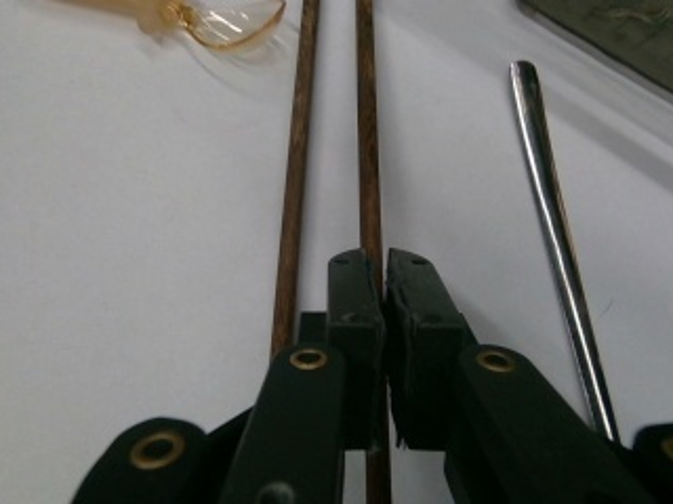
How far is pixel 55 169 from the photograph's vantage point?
0.494 feet

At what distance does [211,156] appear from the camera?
0.149 metres

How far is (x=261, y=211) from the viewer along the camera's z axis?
0.139 metres

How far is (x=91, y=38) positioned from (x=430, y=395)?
0.609 ft

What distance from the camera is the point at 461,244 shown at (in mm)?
131

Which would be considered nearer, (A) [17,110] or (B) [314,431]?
(B) [314,431]

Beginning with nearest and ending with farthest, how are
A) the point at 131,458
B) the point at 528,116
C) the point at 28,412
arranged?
1. the point at 131,458
2. the point at 28,412
3. the point at 528,116

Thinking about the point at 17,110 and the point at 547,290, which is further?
the point at 17,110

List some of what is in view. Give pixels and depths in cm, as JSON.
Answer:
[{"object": "slim polished metal rod", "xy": [549, 198], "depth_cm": 13.6}]

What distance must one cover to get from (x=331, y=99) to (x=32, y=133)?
10.5 centimetres

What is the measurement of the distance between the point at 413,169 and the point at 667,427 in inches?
3.96

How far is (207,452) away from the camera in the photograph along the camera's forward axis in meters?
0.056

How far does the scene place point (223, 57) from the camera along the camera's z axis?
167 millimetres

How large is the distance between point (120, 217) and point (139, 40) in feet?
0.258

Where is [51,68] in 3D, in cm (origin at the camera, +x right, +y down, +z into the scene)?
(-10.8, -7.0, 17.1)

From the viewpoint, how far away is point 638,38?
0.478ft

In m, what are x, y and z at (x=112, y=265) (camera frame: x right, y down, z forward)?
(-0.066, 0.004, 0.134)

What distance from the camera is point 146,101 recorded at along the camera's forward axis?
161mm
